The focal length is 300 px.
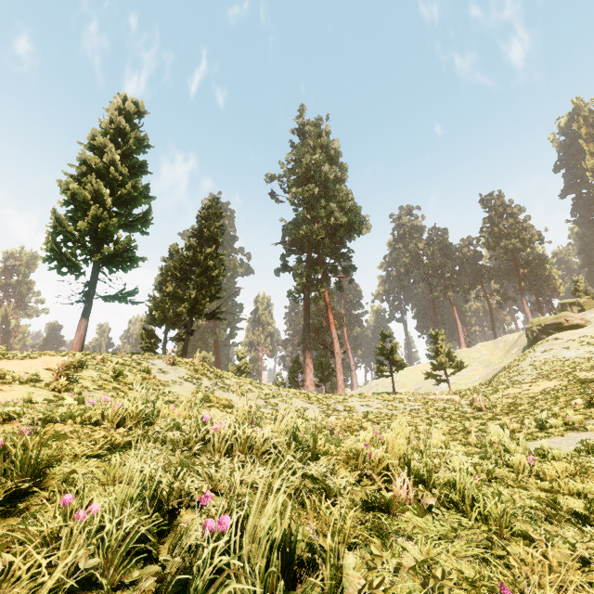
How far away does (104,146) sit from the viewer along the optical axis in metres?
16.2

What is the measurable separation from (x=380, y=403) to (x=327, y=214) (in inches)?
1094

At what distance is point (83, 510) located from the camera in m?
1.10

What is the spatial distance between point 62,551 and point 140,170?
2072 cm

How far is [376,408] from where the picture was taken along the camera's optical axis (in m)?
17.3

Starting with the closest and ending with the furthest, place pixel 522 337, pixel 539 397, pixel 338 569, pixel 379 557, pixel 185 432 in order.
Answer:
pixel 338 569 → pixel 379 557 → pixel 185 432 → pixel 539 397 → pixel 522 337

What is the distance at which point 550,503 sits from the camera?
2.77 meters

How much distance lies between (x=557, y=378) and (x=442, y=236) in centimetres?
5762

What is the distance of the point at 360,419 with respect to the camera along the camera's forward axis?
14.6m

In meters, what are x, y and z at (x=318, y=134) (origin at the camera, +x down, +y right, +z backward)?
(-23.58, 3.16, -43.00)

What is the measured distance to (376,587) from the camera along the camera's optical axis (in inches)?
45.7

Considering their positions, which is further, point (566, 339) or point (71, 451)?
point (566, 339)

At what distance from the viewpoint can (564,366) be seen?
23.2 meters

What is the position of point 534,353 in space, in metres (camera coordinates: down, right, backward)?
(5.50, 23.22, -29.08)

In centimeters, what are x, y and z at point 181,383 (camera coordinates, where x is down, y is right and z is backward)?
(383, -509, -1309)

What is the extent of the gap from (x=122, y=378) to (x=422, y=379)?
55783 mm

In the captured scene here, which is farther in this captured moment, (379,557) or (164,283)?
(164,283)

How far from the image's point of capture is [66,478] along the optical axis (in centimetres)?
155

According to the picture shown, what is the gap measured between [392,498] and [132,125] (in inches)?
957

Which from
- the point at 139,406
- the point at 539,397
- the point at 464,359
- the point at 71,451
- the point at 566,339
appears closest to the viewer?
the point at 71,451

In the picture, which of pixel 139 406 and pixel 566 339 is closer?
pixel 139 406

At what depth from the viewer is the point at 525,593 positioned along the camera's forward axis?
1.35m

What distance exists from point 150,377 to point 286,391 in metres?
9.55
